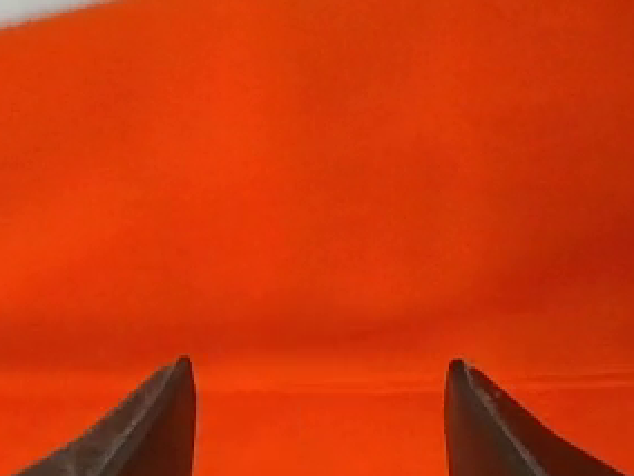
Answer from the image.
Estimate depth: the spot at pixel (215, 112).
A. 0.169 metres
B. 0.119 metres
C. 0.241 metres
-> C.
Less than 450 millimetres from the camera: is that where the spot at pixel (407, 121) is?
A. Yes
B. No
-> A.
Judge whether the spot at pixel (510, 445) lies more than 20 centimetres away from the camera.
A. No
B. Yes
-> A.
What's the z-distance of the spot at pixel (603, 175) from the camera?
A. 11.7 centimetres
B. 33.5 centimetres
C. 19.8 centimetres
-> C.
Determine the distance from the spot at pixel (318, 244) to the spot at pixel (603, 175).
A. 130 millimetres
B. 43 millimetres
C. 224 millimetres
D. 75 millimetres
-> D.
